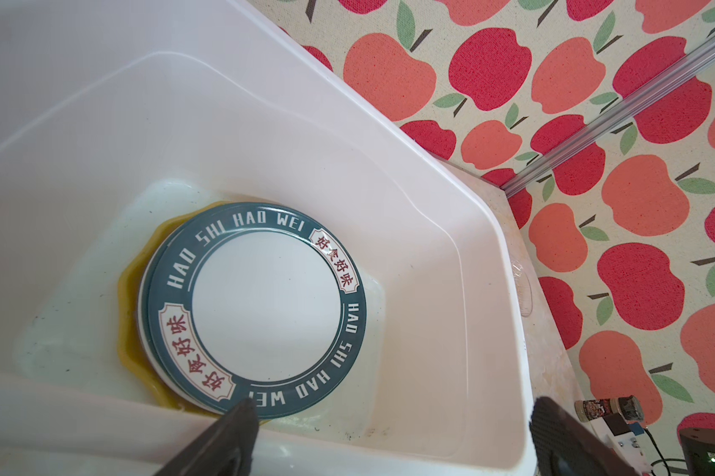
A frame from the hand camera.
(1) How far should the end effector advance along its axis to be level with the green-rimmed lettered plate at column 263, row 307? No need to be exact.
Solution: 14 cm
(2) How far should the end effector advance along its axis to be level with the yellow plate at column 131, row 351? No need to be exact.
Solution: 8 cm
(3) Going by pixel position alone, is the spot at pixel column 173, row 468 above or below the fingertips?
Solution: below
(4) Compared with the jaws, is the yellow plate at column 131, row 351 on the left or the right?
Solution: left
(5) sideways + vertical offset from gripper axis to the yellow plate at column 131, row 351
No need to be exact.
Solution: left by 18 cm, then down by 6 cm
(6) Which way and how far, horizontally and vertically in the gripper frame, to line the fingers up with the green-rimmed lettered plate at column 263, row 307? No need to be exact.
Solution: left by 12 cm, then down by 7 cm
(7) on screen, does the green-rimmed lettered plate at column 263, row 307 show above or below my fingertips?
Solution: above
